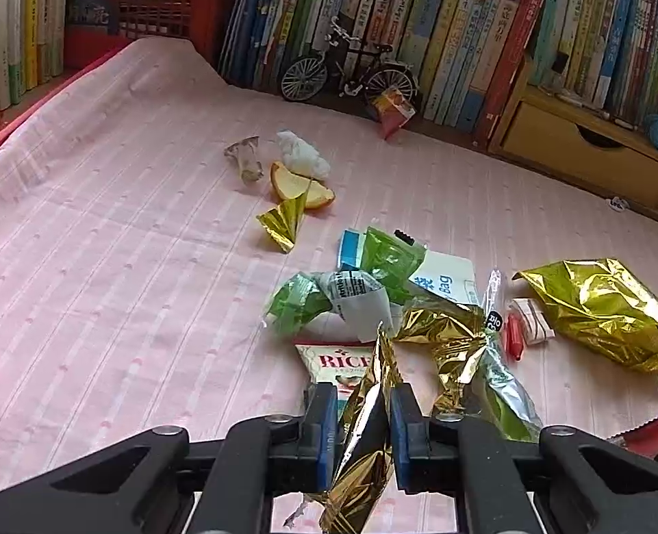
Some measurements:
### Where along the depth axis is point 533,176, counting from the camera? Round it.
0.59 m.

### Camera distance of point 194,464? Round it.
0.09 m.

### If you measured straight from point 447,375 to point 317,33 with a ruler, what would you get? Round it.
0.44 m.

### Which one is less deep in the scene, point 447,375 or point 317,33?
Point 447,375.

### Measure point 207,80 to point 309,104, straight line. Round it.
0.13 m.

